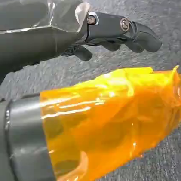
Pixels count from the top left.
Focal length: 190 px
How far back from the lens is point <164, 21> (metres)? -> I'd estimate 0.708 m.
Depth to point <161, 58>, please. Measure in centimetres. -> The depth is 64.7 cm.
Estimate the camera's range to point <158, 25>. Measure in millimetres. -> Close to 712 mm.
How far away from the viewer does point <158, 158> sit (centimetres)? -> I'd say 54.3 cm.
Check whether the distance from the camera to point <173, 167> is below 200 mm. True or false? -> False
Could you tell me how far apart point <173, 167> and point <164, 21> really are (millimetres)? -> The distance is about 535 mm.
